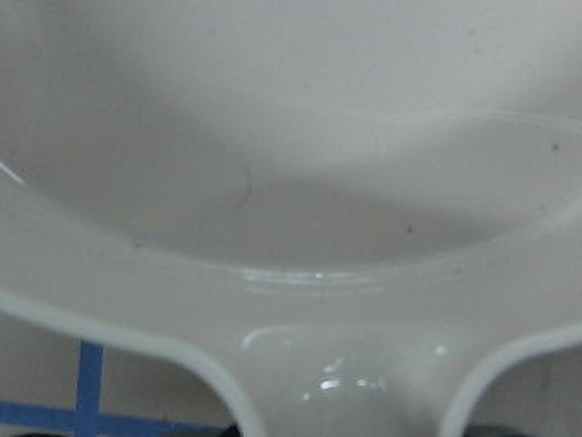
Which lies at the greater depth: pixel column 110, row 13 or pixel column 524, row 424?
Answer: pixel column 524, row 424
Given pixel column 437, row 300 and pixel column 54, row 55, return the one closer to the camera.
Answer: pixel column 437, row 300
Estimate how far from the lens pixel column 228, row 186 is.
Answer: 177 mm
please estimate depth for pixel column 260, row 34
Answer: 179 mm
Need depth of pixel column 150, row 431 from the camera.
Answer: 299 mm
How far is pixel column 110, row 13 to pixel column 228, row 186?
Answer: 50 mm
